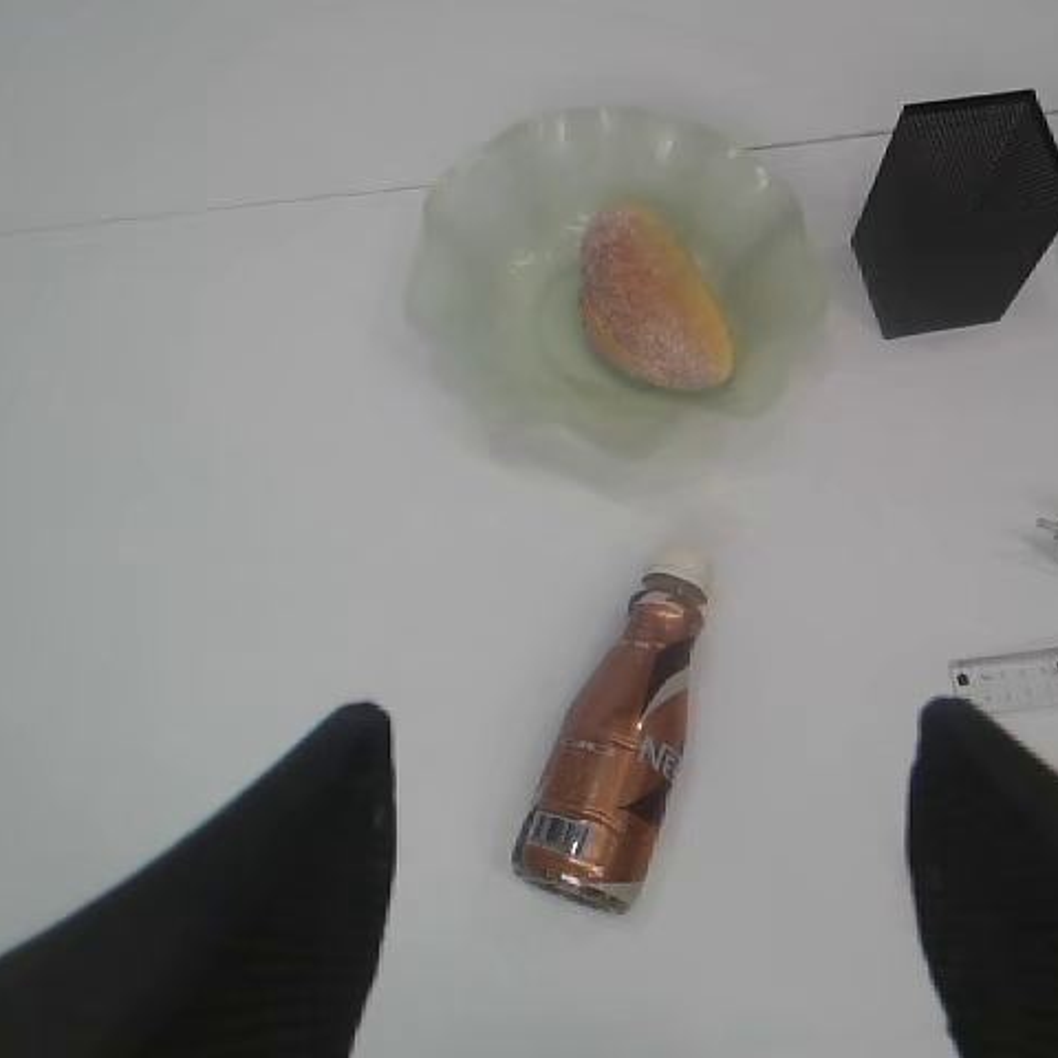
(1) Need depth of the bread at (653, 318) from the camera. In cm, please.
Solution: 55.1
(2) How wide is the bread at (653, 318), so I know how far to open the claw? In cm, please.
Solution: 6.7
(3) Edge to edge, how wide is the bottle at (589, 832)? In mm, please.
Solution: 53
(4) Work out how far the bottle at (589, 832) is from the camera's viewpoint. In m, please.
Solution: 0.450
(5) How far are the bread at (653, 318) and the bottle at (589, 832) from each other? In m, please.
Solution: 0.252
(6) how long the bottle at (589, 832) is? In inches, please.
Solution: 6.4
